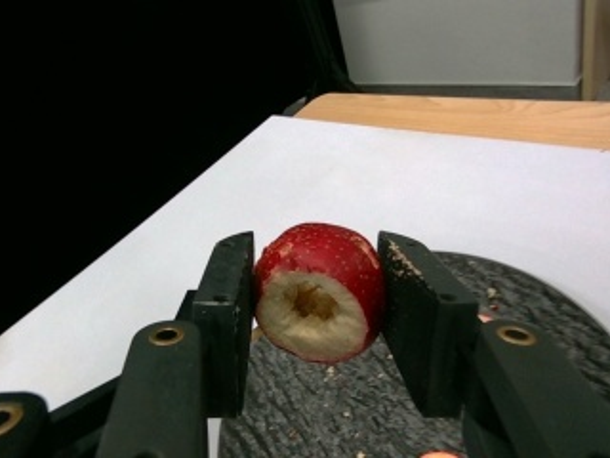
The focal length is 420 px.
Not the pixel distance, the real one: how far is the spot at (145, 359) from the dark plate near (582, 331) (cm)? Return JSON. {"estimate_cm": 22.0}
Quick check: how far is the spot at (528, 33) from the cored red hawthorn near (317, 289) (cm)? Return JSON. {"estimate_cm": 147.4}
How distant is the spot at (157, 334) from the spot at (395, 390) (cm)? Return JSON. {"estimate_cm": 19.7}
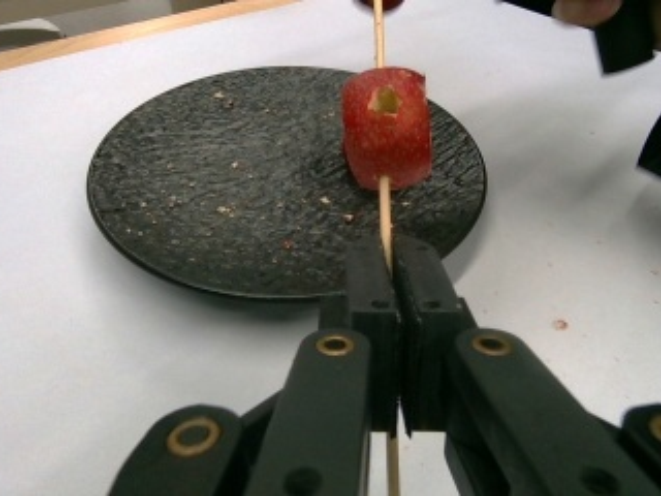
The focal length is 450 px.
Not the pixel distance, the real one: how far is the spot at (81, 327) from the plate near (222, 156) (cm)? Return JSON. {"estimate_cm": 11.8}
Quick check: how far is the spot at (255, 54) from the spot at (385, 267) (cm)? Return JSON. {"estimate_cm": 34.2}
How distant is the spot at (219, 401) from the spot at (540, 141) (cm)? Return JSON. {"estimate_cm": 26.6}
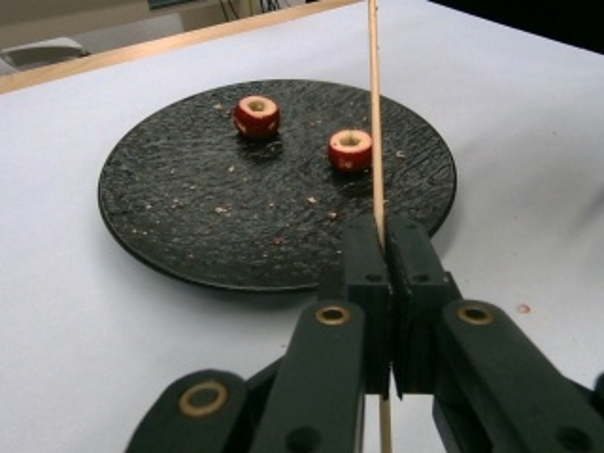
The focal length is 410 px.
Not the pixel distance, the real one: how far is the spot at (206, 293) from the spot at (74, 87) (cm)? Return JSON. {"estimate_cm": 26.8}
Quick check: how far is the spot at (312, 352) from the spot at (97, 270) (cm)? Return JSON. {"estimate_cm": 19.1}
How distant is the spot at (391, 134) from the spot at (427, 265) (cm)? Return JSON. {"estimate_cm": 21.3}
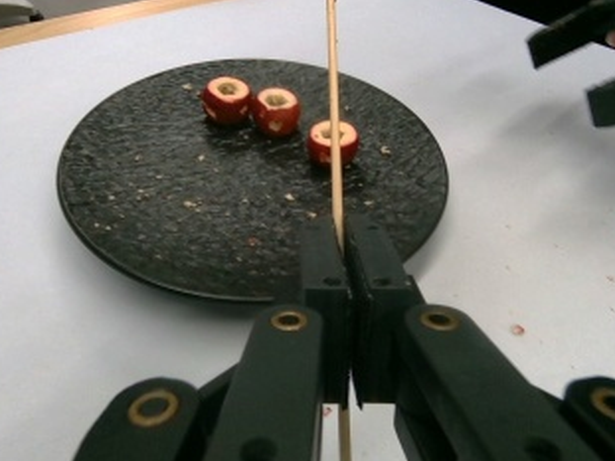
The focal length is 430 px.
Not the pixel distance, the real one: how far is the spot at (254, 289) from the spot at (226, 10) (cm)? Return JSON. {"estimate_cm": 35.5}
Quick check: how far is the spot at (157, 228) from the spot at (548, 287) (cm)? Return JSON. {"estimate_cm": 19.4}
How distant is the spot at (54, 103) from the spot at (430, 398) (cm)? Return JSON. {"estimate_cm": 31.6}
